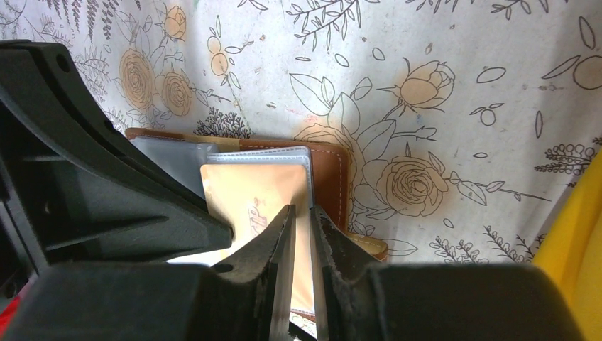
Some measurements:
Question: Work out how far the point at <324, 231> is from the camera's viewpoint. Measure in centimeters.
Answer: 10.5 centimeters

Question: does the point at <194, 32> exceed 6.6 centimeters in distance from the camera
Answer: Yes

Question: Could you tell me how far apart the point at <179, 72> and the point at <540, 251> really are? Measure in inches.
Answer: 7.5 inches

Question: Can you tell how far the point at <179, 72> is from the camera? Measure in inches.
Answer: 7.1 inches

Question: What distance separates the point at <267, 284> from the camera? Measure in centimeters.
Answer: 6.4 centimeters

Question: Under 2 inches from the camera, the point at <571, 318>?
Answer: Yes

